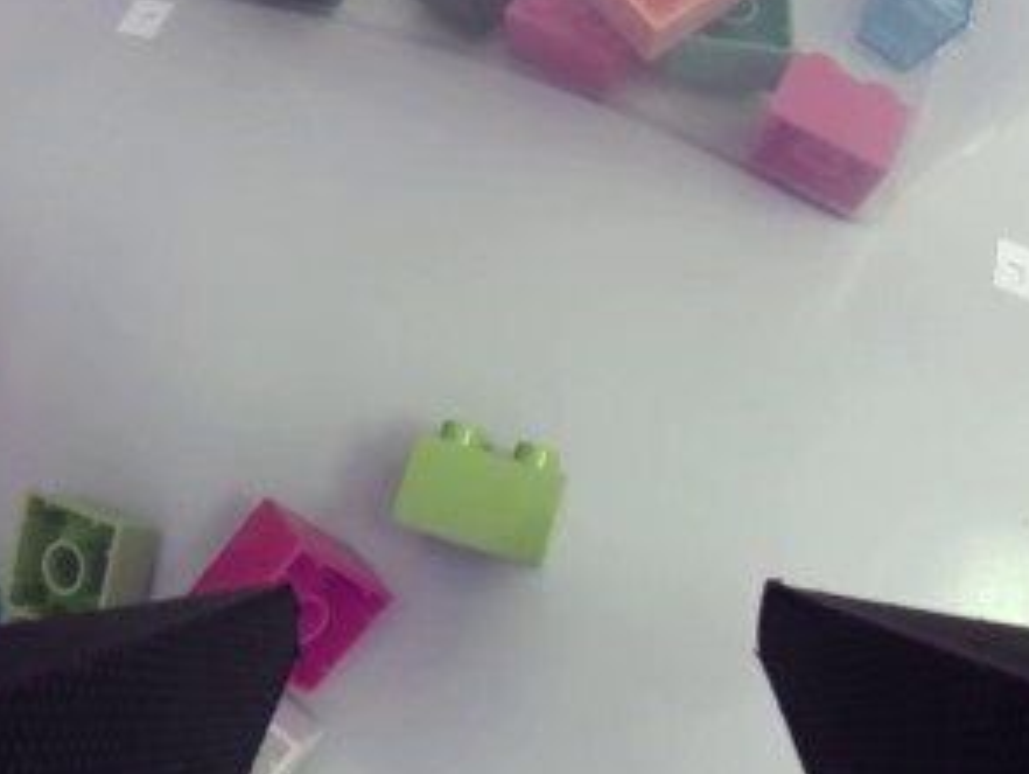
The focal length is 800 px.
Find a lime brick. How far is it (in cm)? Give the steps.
Pixel: (484, 492)
Edge pixels: (403, 469), (558, 512)
Apparent span = √((558 - 403)² + (512 - 469)²) = 161 px
True span ≈ 3.2 cm
Distance from the camera = focal length × true span / apparent span = 800 × 3.2 / 161 = 15.9 cm
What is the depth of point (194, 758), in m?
0.074
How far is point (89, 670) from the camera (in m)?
0.057
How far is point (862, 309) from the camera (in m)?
0.190
